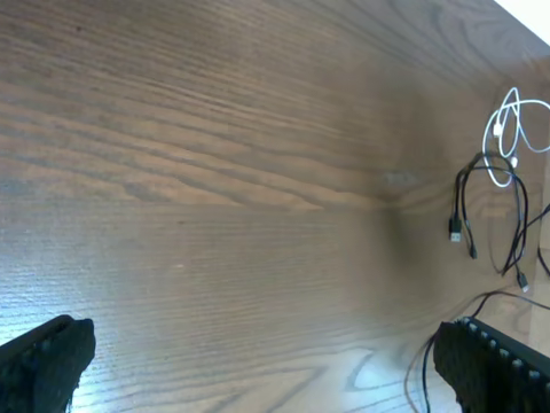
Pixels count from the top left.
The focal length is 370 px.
If I'm looking through this camera, how far away is the spot at pixel x=76, y=110, in mm? Number only.
254

Which is more close to camera, the spot at pixel x=359, y=47 or the spot at pixel x=469, y=365?
spot at pixel x=469, y=365

The spot at pixel x=476, y=72 is how far from the spot at pixel x=76, y=110, in mm? Number only.
580

Say which is more distant from the camera: the spot at pixel x=97, y=59 or the spot at pixel x=476, y=72.
spot at pixel x=476, y=72

Where along the depth axis is the spot at pixel x=462, y=339, counting from the camera, in mm? Number only.
91

Using depth, how far is the spot at pixel x=469, y=365 from the spot at pixel x=97, y=59, in mm? Number only.
282

what depth is the spot at pixel x=438, y=312 at
In mm, please. Number only.
568

